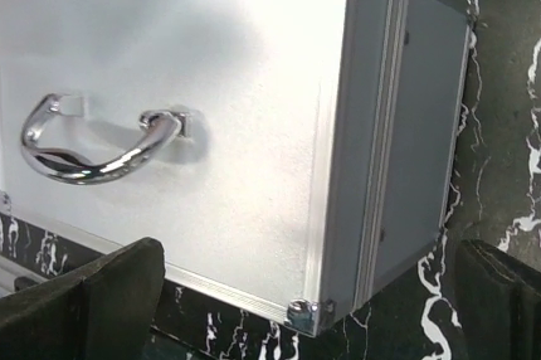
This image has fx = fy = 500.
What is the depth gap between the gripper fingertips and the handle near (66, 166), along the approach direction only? 2.9 inches
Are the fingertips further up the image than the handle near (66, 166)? No
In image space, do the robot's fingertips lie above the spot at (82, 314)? Yes
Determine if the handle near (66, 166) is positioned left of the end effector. Yes
